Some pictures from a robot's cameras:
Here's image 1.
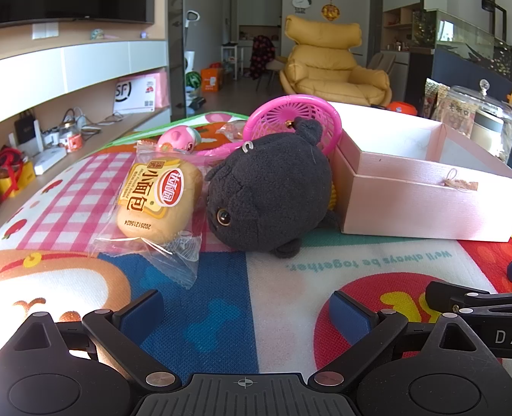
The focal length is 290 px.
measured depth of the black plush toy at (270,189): 0.163 meters
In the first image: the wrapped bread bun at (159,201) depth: 0.177 meters
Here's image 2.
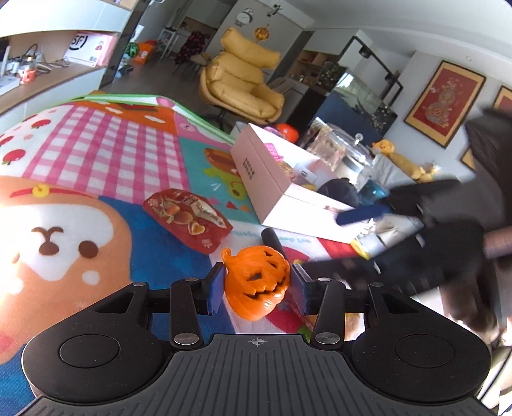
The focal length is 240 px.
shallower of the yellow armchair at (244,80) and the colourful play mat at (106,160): the colourful play mat
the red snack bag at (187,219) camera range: 0.207 meters
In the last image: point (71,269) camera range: 0.123 meters
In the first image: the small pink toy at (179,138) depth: 0.275 meters
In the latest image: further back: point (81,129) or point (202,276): point (81,129)
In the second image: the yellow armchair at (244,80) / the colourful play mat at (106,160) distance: 2.168 meters
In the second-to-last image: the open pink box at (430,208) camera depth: 0.195 meters
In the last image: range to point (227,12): 4.104 meters
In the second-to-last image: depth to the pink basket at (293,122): 0.193 meters
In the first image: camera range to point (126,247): 0.187 meters
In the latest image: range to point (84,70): 1.090 meters
